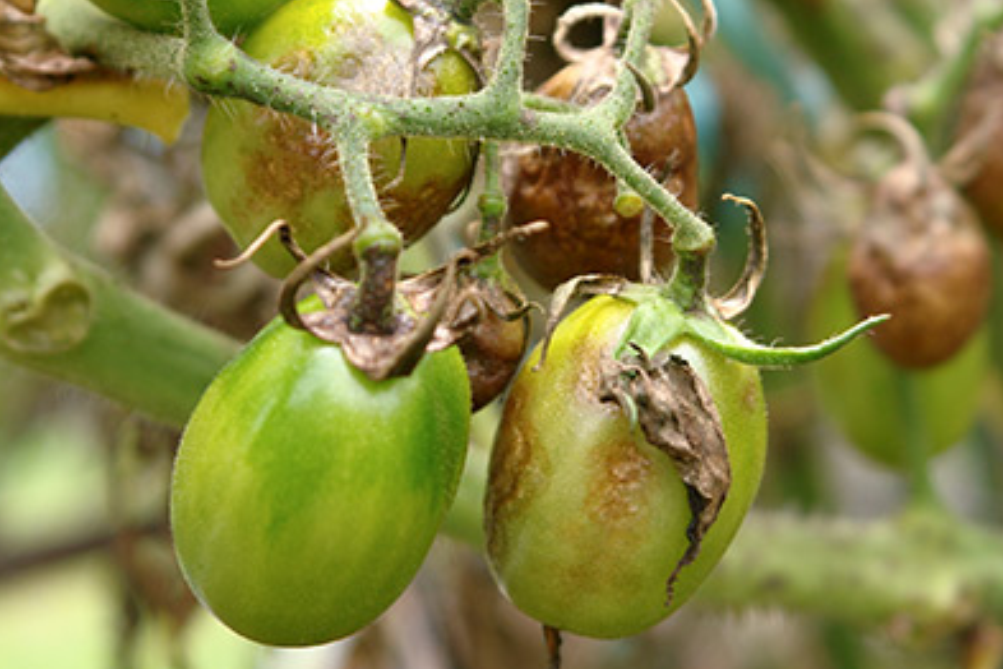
Query: Not the pixel distance, the real one: how far is the green tomato @ (606, 483) from the tomato cluster @ (432, 343)? (in cm) No need to be exact. Tell me briefly.
Result: Approximately 4 cm.
Query: Could you tell me how far apart point (570, 343) and the tomato calyx @ (677, 384) really are? (in cm) No need to be exact. Tell me briefly.
Result: Best guess: 2 cm.
Query: please estimate depth for the tomato calyx @ (677, 384)
(in cm) No need to be exact. Tell me briefly.
Result: Somewhere near 33 cm.
Query: Give the depth of point (396, 19) relative to the camera. (in cm) No need to be exact. Tell me briefly.
Result: 35 cm, roughly.
Query: Estimate depth: the tomato cluster @ (432, 343). (in cm) No need to be exact. Tell me briefly.
Result: It's about 32 cm away.
Query: Measure how far point (396, 19) and point (669, 430) are from each other. (in cm) No need to be exact. Tell me briefly.
Result: About 8 cm.
Query: Report the depth value at the green tomato @ (606, 483). (in cm) No need to be exact. Tell me briefly.
Result: The depth is 33 cm.
